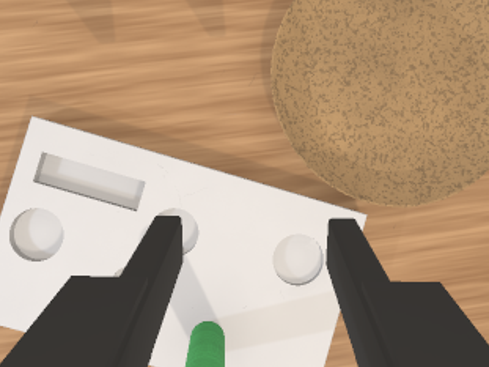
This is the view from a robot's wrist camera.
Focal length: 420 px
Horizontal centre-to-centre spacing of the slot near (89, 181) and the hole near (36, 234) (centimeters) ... 4.5
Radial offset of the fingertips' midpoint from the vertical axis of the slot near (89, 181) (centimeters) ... 9.5
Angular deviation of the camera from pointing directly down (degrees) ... 4
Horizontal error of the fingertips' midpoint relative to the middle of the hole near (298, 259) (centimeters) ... 4.8
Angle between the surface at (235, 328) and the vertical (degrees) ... 90
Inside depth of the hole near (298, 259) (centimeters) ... 0.4
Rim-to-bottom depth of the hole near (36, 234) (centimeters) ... 0.6
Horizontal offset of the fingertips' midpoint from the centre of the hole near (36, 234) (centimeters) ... 12.6
